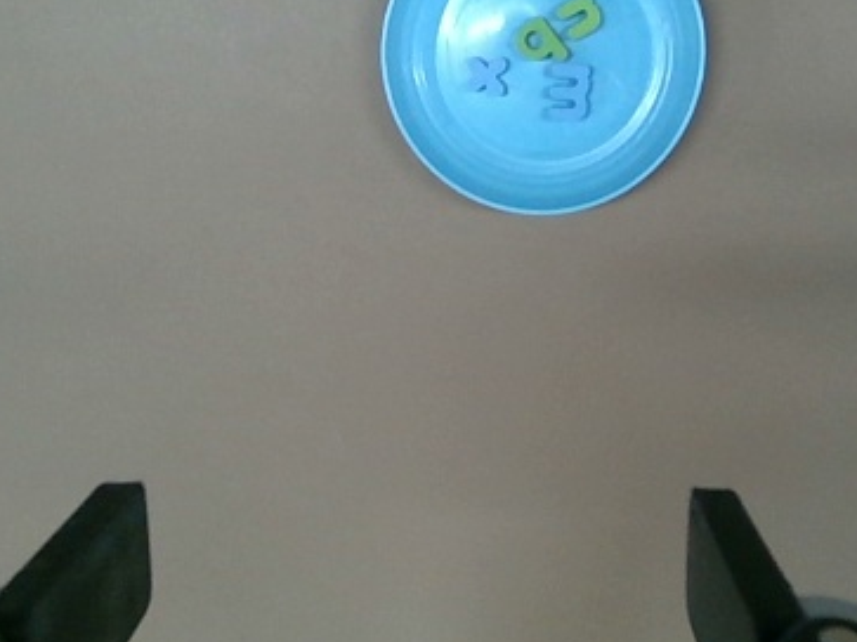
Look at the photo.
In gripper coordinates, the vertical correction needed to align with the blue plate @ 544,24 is 5.2 in up.
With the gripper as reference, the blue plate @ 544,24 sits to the right.
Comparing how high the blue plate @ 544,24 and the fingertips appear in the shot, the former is higher.
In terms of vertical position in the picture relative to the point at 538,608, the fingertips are further up.
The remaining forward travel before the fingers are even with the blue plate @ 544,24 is 16.7 in.
